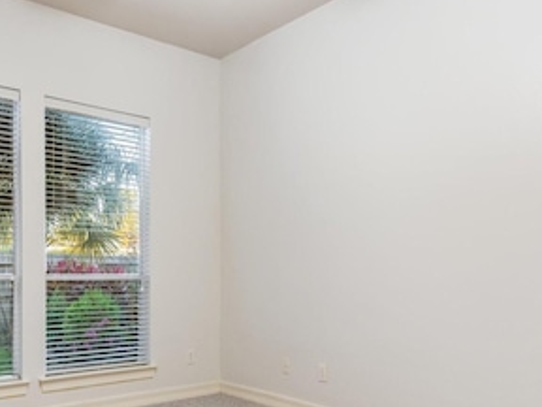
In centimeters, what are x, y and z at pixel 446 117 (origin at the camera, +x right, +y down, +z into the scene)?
(96, -45, 325)

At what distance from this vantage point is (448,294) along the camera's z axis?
3.12 meters

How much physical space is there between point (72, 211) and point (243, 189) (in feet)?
4.32

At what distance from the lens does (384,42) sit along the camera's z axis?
3.62m

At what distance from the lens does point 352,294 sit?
11.9 feet

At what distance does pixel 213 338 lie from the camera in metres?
4.61

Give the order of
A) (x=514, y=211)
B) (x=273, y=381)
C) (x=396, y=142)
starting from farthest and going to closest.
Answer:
1. (x=273, y=381)
2. (x=396, y=142)
3. (x=514, y=211)

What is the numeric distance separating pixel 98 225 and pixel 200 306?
3.46 feet

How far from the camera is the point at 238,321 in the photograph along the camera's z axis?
14.7 feet

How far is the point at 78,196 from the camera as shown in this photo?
4.03 m

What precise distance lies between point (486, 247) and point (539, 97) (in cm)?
76

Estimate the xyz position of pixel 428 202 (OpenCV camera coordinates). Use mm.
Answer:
(885, 10, 3285)

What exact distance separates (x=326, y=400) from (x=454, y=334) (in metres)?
1.09

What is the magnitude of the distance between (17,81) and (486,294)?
315 centimetres

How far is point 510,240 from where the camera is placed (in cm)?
289

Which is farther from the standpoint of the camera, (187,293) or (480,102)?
(187,293)

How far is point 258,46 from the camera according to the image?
4.54 meters

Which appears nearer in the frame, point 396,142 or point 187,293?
point 396,142

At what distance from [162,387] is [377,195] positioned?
221 centimetres

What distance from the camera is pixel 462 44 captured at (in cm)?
321

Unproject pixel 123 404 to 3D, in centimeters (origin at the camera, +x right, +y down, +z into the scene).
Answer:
(-109, 148, 401)

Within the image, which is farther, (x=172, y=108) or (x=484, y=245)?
(x=172, y=108)

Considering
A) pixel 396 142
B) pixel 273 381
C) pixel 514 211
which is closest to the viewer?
pixel 514 211
